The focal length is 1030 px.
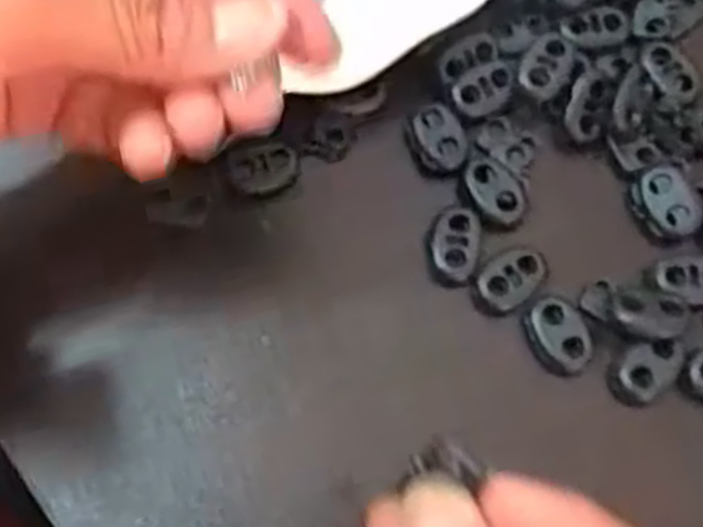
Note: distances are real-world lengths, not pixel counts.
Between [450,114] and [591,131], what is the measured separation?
0.040m

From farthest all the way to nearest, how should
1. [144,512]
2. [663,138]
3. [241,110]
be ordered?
[663,138], [144,512], [241,110]

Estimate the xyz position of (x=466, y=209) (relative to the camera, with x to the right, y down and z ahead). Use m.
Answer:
(0.032, -0.015, 0.290)

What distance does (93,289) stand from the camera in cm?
28.5

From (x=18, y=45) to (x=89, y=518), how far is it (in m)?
0.134

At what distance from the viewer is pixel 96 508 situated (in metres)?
0.270

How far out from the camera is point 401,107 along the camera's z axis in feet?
0.974

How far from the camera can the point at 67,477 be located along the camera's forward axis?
27.1 cm

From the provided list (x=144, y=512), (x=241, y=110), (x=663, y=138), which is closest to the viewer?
(x=241, y=110)

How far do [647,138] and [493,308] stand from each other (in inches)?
2.63

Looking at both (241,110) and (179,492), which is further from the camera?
(179,492)

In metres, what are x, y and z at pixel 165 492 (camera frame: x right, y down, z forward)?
(-0.050, 0.061, 0.273)

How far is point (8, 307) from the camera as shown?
280mm

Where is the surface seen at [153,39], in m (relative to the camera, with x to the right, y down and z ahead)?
(-0.040, -0.045, 0.202)

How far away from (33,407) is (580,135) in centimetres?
17.1

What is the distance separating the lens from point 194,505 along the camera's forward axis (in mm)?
272

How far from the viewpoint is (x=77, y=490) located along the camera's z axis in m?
0.271

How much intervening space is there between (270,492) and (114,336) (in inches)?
2.38

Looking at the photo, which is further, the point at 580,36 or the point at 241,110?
the point at 580,36

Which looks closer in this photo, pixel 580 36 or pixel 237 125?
pixel 237 125

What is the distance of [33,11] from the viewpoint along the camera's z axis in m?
0.190

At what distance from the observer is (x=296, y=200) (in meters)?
0.292
